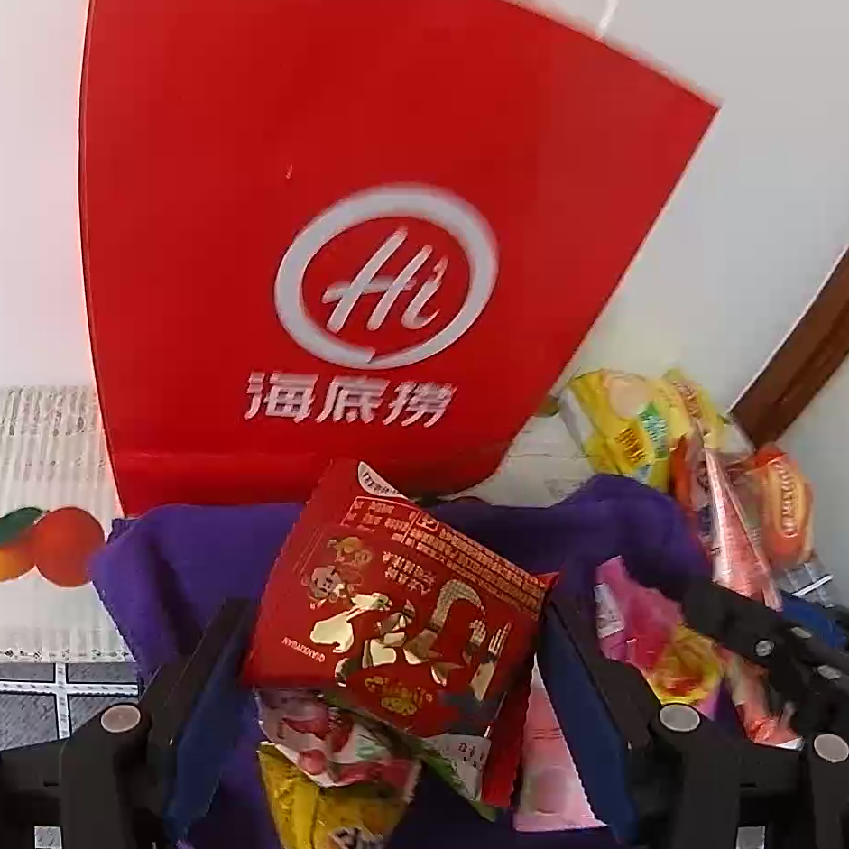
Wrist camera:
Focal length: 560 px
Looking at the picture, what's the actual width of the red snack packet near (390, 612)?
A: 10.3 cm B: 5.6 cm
B
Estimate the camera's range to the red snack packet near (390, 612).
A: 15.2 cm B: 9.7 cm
B
